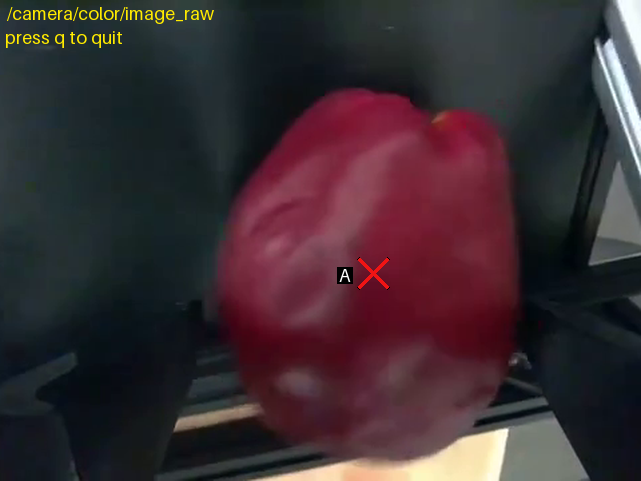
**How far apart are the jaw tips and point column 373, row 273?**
Approximately 2.3 centimeters

